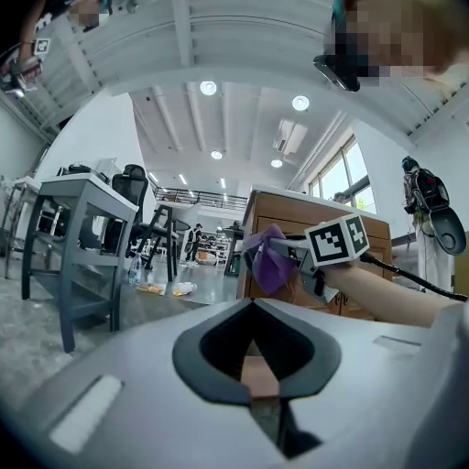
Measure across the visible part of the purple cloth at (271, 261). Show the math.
Real span ≈ 13.9 cm
Edge pixels: (257, 234), (283, 283)
Span in the image = √((283 - 257)² + (283 - 234)²) = 55 px
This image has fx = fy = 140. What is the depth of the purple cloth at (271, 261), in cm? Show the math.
Depth = focal length · real span / span in the image = 140 · 13.9 / 55 = 35.4 cm
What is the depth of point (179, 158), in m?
6.432
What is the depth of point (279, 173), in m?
7.111
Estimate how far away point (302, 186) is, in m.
6.732
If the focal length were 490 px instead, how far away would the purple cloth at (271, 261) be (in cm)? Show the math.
Depth = focal length · real span / span in the image = 490 · 13.9 / 55 = 123.8 cm
